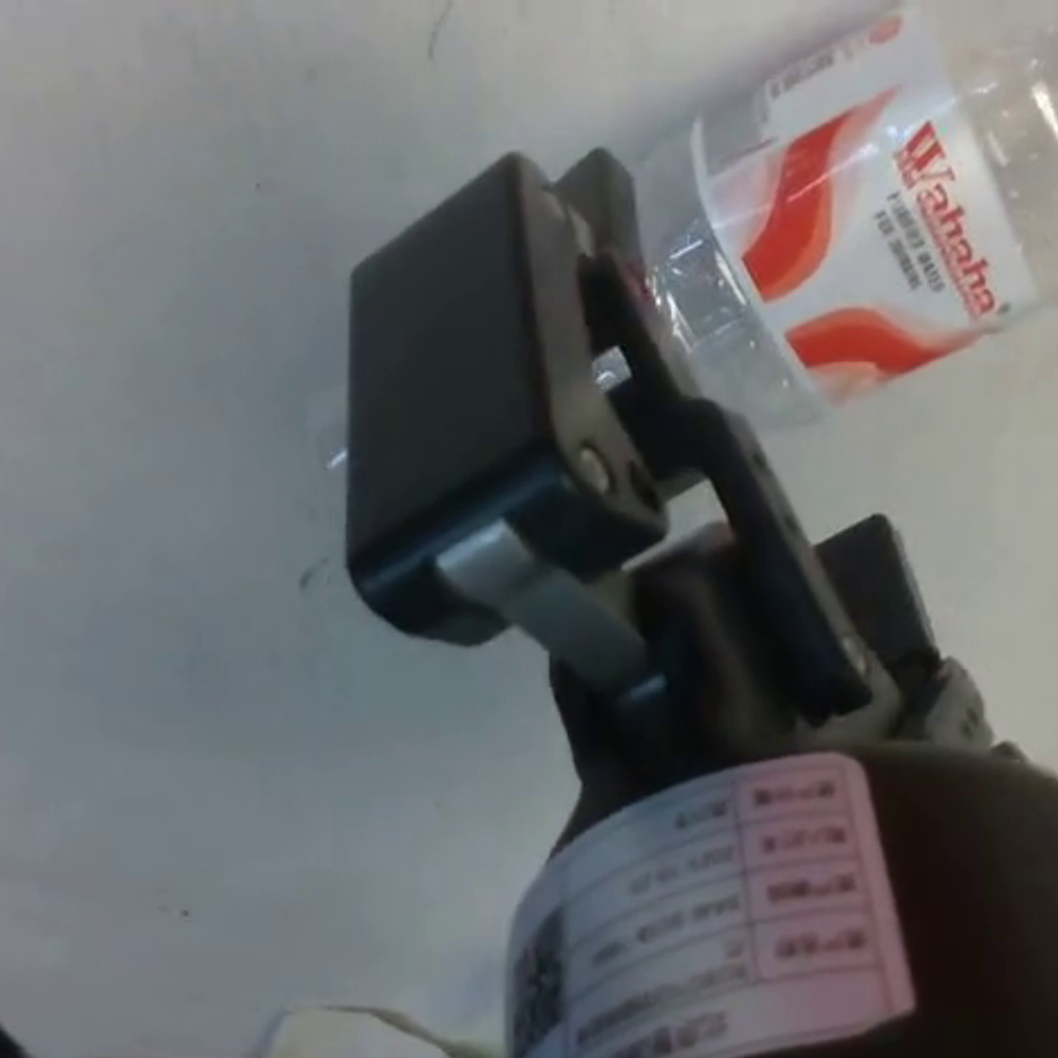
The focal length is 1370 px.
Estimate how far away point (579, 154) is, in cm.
31.1
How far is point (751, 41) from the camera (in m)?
0.29
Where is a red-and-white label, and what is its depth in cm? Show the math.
Location: (848, 181)
Opposite edges: (795, 66), (925, 365)
Size in the image = √((925 - 795)² + (365 - 66)²) = 326 px
Actual size ≈ 6.4 cm
Depth = focal length × actual size / size in the image = 1370 × 6.4 / 326 = 26.9 cm
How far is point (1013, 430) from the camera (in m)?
0.37
